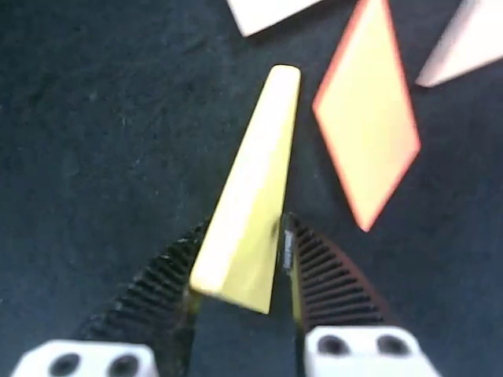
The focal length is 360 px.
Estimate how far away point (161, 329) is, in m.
0.084
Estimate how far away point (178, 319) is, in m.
0.087
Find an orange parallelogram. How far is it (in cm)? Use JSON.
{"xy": [362, 107], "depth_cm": 10.9}
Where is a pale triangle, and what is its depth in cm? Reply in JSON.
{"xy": [470, 45], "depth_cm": 10.6}
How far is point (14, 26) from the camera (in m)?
0.099
